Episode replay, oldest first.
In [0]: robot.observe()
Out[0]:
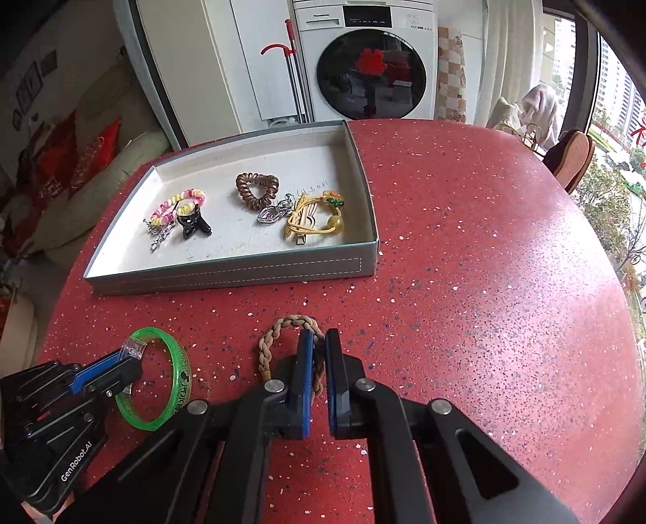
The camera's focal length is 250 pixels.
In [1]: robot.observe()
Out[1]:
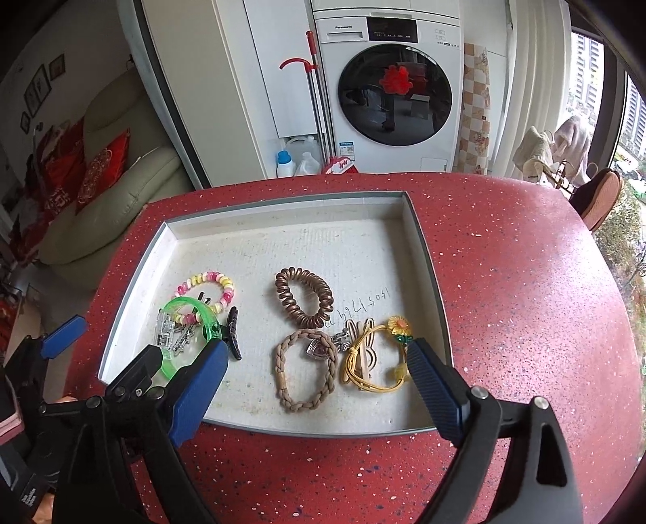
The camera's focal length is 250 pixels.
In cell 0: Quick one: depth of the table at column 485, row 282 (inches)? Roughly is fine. About 6 inches
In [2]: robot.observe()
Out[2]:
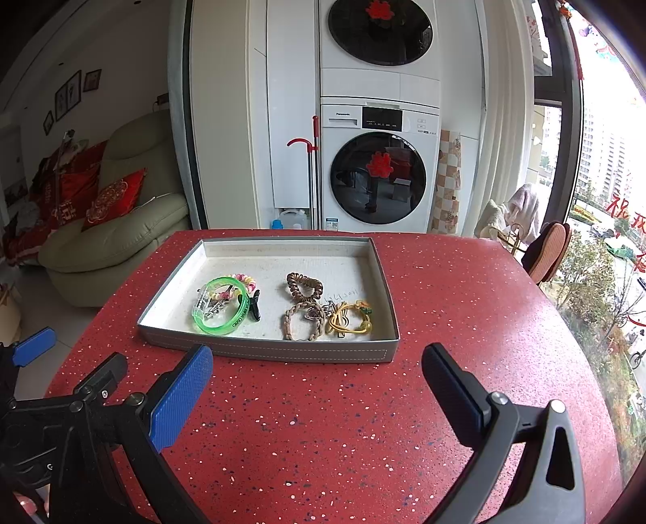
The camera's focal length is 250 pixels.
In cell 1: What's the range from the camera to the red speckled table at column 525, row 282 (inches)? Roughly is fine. About 7 inches
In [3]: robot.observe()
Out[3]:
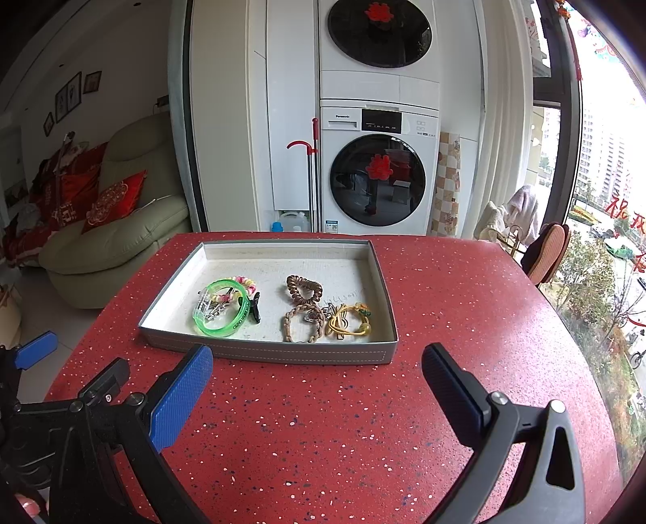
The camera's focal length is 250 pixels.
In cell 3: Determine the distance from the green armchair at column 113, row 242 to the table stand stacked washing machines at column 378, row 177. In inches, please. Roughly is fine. About 49 inches
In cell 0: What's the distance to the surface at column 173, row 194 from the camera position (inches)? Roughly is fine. About 11 inches
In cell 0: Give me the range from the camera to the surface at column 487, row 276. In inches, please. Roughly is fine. About 6 inches
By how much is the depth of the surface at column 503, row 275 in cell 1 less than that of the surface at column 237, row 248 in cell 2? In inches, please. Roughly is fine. 8 inches
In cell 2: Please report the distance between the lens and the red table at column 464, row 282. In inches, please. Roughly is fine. About 14 inches
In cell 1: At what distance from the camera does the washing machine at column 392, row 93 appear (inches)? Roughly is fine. About 31 inches
